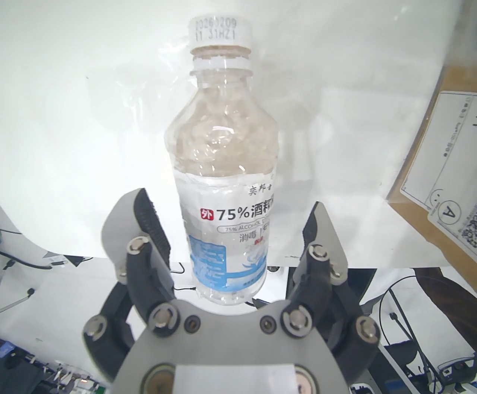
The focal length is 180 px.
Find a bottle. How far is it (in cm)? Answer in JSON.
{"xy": [222, 141], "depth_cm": 8.2}
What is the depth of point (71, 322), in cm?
169.7
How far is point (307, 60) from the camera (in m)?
0.106
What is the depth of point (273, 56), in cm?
10.7
